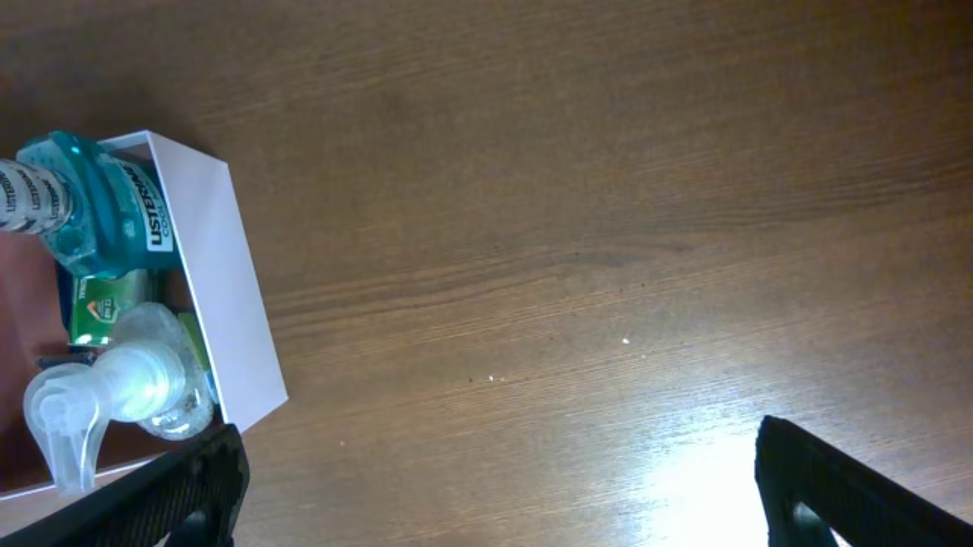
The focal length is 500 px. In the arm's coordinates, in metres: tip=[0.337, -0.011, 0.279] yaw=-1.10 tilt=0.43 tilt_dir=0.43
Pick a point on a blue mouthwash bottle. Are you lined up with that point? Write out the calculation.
Blue mouthwash bottle: pixel (82, 199)
Going straight down, the gripper lands at: (476, 318)
Error right in the image ≈ -0.198 m
Error up in the image ≈ 0.070 m
Image right, in the arm's axes = (cos(yaw), sin(yaw)) = (cos(-1.10), sin(-1.10)) = (0.454, -0.891)
Image up, in the arm's axes = (-sin(yaw), cos(yaw)) = (0.891, 0.454)
Move = error right × image right + error up × image up = -0.198 × (0.454, -0.891) + 0.070 × (0.891, 0.454) = (-0.028, 0.208) m
Target = tip + move = (0.337, -0.011) + (-0.028, 0.208) = (0.309, 0.197) m
Distance to move = √((-0.028)² + 0.208²) = 0.210 m
Lined up (within 0.02 m)? 0.210 ≥ 0.02, so no
